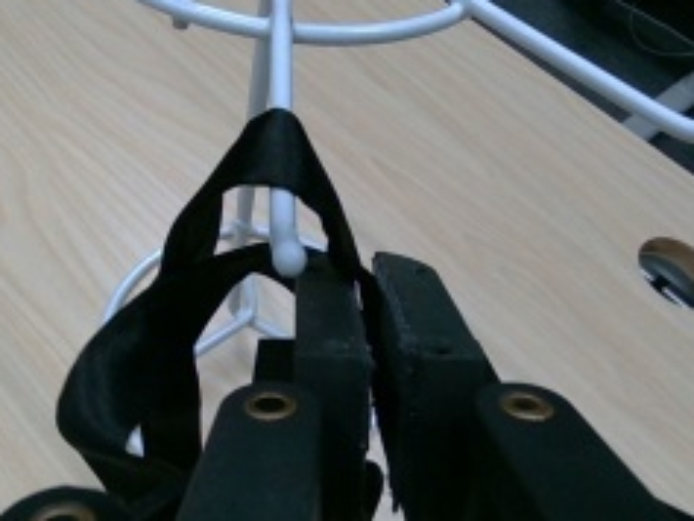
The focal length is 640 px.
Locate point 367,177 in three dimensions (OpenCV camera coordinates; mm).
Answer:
(11, -48, 373)

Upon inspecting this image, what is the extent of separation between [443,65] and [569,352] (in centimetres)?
21.9

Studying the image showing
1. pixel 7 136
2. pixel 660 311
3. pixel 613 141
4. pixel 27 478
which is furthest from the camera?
pixel 613 141

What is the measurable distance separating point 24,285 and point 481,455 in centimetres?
27.5

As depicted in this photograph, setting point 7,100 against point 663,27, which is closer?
point 7,100

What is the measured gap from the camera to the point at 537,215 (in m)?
0.383

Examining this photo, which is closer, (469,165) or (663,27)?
(469,165)

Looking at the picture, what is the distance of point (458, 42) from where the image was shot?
465mm

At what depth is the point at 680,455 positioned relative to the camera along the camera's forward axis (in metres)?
0.314

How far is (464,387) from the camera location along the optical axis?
7.8 centimetres

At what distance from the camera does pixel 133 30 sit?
403 mm

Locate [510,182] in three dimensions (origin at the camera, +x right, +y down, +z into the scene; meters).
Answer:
(0.099, -0.047, 0.395)

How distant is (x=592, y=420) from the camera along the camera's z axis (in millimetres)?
314

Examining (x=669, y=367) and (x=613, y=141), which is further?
(x=613, y=141)

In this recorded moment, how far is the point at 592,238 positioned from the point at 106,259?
0.273m

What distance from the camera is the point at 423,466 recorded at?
0.262ft

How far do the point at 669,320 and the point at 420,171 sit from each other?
0.160m

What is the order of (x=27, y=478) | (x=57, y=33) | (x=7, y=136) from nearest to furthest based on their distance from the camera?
(x=27, y=478)
(x=7, y=136)
(x=57, y=33)

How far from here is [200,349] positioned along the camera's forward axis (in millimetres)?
281

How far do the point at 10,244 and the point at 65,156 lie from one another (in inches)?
2.45

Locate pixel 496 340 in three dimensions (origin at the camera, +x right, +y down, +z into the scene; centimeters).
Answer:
(7.5, 4.1, 32.8)

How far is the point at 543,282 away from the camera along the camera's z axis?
35.6 cm

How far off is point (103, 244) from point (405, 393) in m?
0.267
